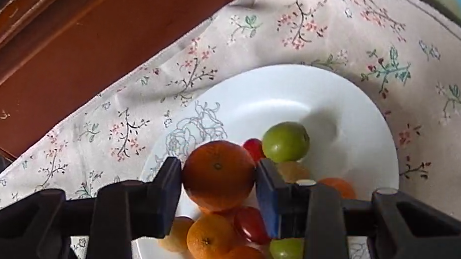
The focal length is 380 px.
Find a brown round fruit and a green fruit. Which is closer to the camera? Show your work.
Brown round fruit: pixel (220, 170), depth ≈ 13.7 cm
Green fruit: pixel (286, 141), depth ≈ 24.7 cm
Compare the depths: 13.7 < 24.7
Closer: brown round fruit
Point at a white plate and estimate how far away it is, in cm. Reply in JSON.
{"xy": [351, 136], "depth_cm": 24.6}
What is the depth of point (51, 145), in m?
0.423
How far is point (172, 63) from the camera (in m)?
0.401
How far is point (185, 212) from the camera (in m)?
0.280
